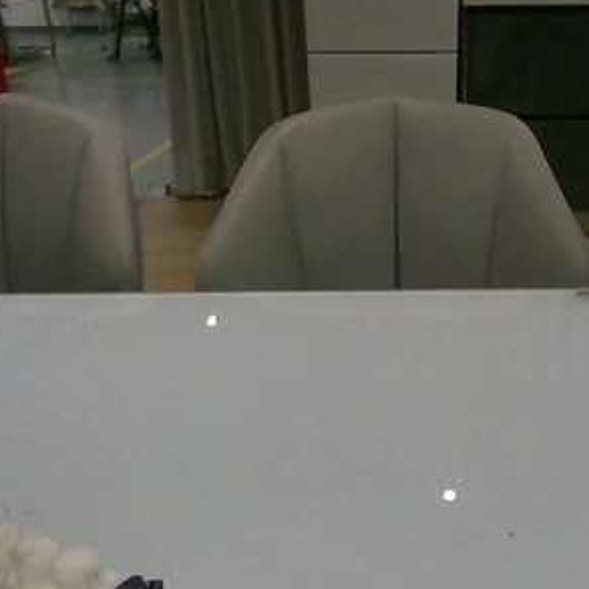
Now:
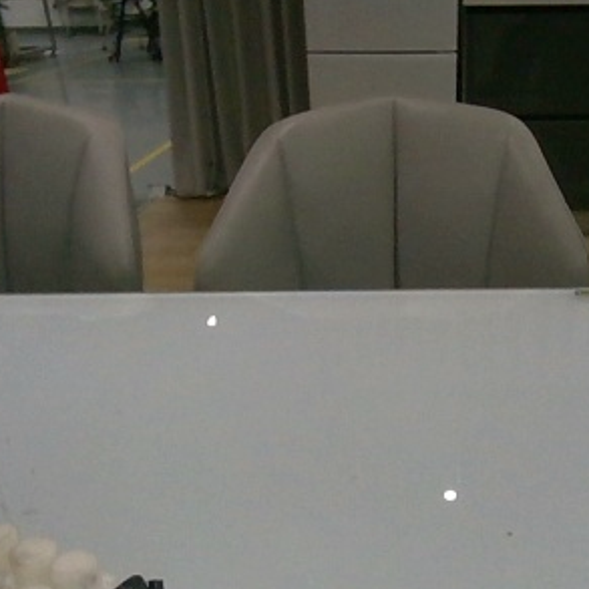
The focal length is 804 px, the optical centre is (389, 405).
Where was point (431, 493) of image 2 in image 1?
[431, 494]
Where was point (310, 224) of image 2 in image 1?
[311, 224]
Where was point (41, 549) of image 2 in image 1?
[42, 547]
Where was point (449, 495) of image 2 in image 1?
[449, 496]
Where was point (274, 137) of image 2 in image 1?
[275, 137]
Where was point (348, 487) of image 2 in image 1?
[350, 487]
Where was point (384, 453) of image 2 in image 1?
[386, 453]
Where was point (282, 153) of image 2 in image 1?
[283, 153]
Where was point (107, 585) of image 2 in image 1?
[109, 584]
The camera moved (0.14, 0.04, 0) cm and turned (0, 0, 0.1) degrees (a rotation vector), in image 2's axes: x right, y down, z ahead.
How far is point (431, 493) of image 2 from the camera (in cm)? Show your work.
In image 1: (431, 494)
Lens distortion: small
Corrected for the turn = (431, 494) rotated by (0, 0, -0.1) degrees = (431, 494)
Disparity in y = 494 - 493 = 1 px, too small to triangulate
Estimated depth ≈ 56.3 cm
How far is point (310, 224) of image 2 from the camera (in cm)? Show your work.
In image 1: (311, 224)
Lens distortion: small
Corrected for the turn = (311, 224) rotated by (0, 0, -0.1) degrees = (311, 224)
Disparity in x = 311 - 310 = 1 px, too small to triangulate
Estimated depth ≈ 101.6 cm
